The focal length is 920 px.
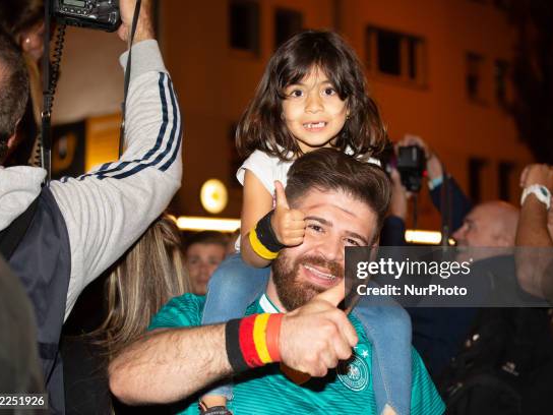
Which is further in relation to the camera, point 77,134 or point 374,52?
point 374,52

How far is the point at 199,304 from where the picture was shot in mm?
3283

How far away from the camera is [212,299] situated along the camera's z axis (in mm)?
3132

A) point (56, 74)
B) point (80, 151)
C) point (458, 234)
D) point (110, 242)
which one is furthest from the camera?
point (80, 151)

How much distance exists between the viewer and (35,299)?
2.39 metres

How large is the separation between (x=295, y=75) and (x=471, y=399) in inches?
71.4

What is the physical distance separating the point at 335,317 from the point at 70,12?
1495 mm

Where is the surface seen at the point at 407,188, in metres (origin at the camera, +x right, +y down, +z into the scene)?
(0.77, -0.11, 5.44)

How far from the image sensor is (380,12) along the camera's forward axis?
69.5ft

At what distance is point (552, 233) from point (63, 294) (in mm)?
2909

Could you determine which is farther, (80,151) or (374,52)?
(374,52)

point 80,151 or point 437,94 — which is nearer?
point 80,151

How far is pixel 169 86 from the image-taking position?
304 centimetres

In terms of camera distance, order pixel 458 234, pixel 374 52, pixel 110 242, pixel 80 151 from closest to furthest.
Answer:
pixel 110 242, pixel 458 234, pixel 80 151, pixel 374 52

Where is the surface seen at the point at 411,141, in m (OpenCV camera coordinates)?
(0.80, -0.39, 5.44)

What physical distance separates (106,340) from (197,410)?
1.53 feet

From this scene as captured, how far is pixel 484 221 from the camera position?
5.93 metres

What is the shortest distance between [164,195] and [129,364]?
521 mm

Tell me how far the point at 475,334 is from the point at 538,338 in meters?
0.36

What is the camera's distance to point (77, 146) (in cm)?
1685

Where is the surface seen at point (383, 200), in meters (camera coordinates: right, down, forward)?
(0.38, -0.02, 3.29)

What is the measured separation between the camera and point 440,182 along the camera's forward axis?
581cm

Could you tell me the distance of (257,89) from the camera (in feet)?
12.6
